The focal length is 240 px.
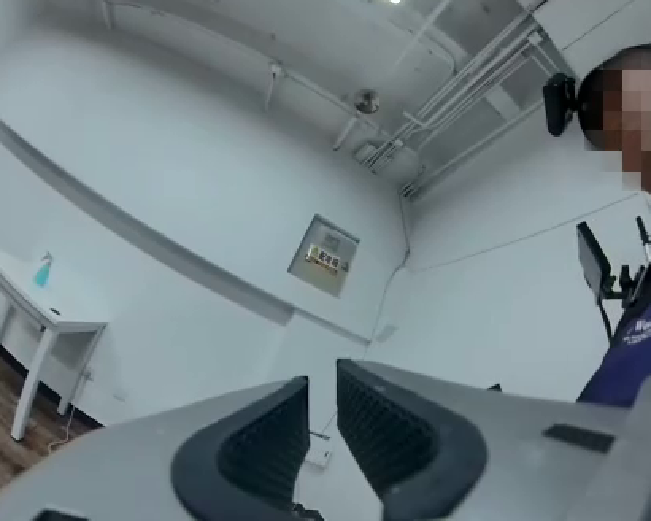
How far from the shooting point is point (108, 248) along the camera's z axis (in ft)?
4.459

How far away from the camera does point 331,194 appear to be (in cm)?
206.0

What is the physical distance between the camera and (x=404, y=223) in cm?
234.9

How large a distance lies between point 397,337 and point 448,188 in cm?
141.7

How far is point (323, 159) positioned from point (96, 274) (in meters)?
2.084

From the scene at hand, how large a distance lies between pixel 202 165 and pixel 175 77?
1.108 metres

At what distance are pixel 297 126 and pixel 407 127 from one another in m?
1.024

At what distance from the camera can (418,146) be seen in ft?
6.365

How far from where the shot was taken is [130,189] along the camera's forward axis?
1362mm

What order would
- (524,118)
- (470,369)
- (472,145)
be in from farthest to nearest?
(472,145), (524,118), (470,369)

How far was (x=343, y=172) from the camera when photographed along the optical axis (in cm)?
218.5

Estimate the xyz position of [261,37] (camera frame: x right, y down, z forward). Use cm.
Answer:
(-56.7, -200.7, 160.4)

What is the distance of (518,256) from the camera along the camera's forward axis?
1.157 meters

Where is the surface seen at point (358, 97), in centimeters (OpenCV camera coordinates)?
(24.9, -119.6, 153.5)

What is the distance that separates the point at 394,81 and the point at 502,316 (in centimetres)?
191.5

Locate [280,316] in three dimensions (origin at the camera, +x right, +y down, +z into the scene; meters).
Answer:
(-0.343, 0.434, 1.792)

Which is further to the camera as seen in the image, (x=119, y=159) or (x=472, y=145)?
(x=472, y=145)

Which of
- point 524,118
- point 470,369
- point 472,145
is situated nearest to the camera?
point 470,369

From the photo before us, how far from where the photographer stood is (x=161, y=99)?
5.144 ft

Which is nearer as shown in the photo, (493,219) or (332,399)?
(493,219)

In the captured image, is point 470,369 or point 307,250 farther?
point 307,250

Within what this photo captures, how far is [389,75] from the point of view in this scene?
1.636m

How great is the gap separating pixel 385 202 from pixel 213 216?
1.595 m
